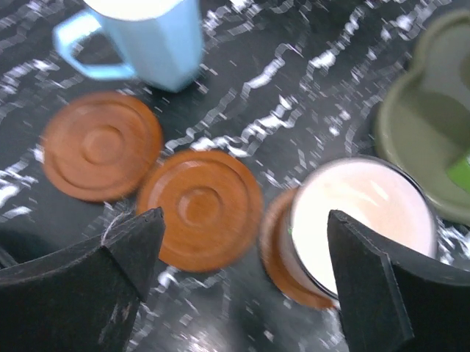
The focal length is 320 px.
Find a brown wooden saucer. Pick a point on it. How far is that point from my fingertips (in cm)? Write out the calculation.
Where the fingertips would meet: pixel (242, 217), depth ≈ 14.9 cm
Brown wooden saucer: pixel (201, 186), depth ≈ 28.9 cm
Ahead = object depth − fingertip depth = 28.9 − 14.9 = 14.0 cm
Right of the fingertips ≈ -4.5 cm
Down from the fingertips ≈ -1.1 cm
Straight-line distance = √(ahead² + right² + down²) = √(14.0² + (-4.5)² + (-1.1)²) = 14.7 cm
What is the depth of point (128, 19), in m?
0.22
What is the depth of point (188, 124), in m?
0.32
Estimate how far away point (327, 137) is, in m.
0.32
